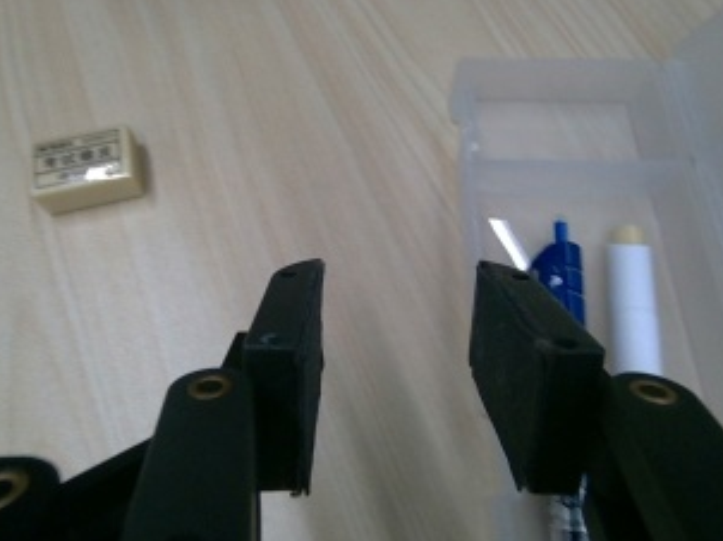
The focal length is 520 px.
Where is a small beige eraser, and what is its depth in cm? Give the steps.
Position in the image: (87, 171)
Opposite edges: (31, 181), (137, 160)
Size in pixels = sqrt((137 - 31)^2 + (181 - 160)^2) = 108 px
Physical size ≈ 3.3 cm
Distance = focal length * physical size / size in pixels = 520 * 3.3 / 108 = 15.9 cm
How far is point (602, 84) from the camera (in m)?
0.188
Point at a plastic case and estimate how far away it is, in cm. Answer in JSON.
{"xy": [695, 147], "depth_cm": 16.6}
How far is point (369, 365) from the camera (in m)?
0.156
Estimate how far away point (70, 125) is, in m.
0.188
